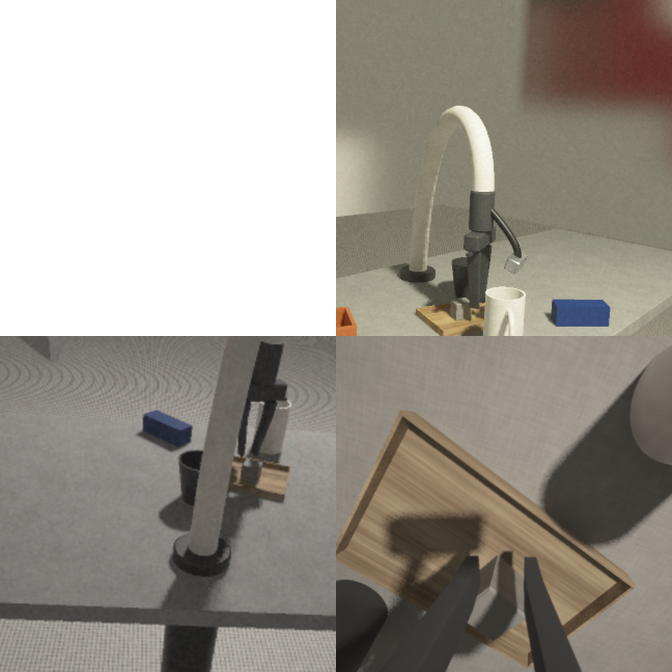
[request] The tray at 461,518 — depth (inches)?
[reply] 5.4 inches
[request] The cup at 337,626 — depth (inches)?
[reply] 5.5 inches
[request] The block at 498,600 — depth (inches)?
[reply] 4.5 inches
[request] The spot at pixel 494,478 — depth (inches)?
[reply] 4.6 inches
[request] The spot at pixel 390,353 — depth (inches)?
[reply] 4.4 inches
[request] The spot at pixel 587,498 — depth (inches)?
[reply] 4.9 inches
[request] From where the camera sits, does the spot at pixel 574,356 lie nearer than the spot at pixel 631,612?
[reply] yes
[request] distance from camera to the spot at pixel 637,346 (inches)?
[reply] 3.7 inches
